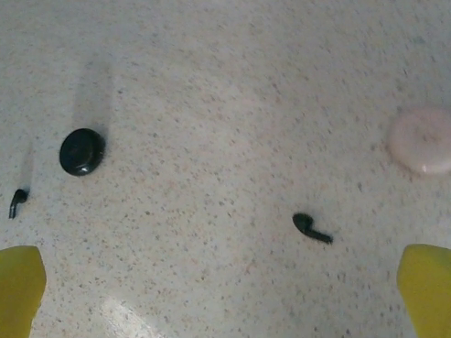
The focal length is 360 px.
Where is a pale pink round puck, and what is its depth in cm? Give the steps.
Pixel: (427, 139)
Edge pixels: (428, 106), (428, 173)
Size in pixels = 173 - 106 = 67 px
Physical size: about 4.7 cm
Depth = focal length * physical size / size in pixels = 360 * 4.7 / 67 = 25.3 cm
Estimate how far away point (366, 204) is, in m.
0.262
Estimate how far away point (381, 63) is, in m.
0.292
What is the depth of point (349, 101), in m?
0.292
